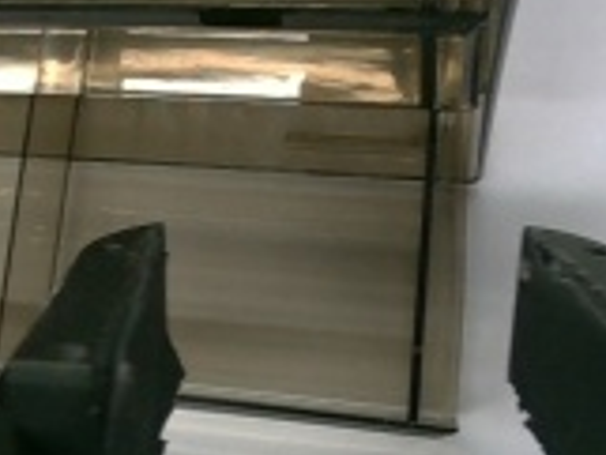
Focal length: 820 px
The camera is separated from pixel (235, 423) by 151 mm.
Pixel (254, 434) sits 150 mm from the camera.
From the lens, pixel (449, 193) is about 150 mm away.
The extra depth of pixel (453, 246) over pixel (95, 423) is 80 mm.
